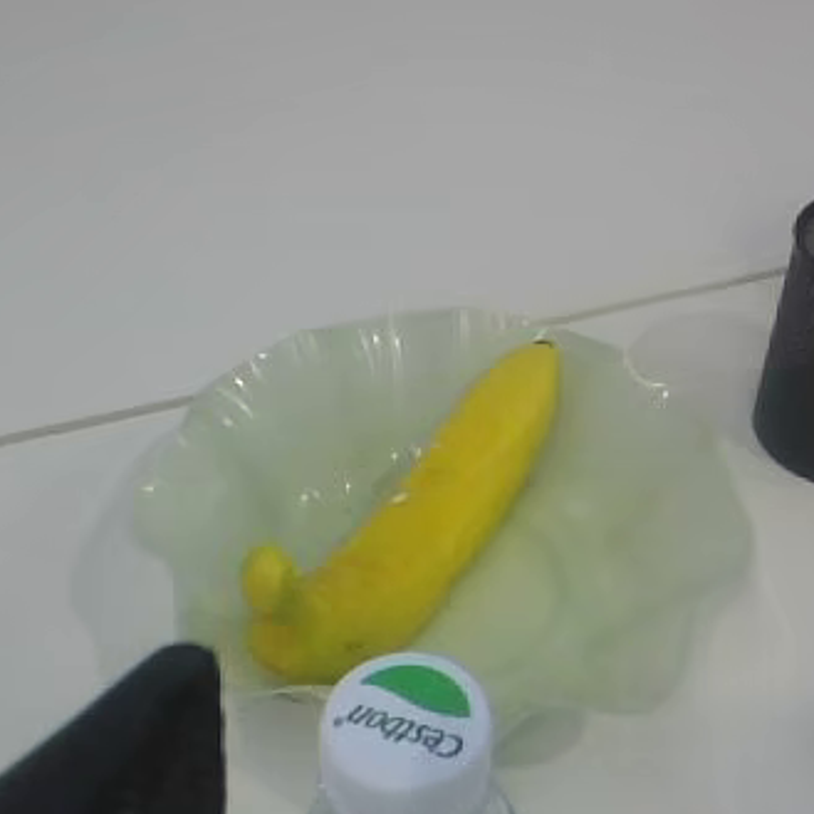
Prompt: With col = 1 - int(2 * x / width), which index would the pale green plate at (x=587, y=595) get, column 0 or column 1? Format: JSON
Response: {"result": "column 0"}

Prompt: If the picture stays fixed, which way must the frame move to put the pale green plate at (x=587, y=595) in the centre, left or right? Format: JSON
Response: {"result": "right"}

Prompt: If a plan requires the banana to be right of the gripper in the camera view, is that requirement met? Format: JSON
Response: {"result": "no"}

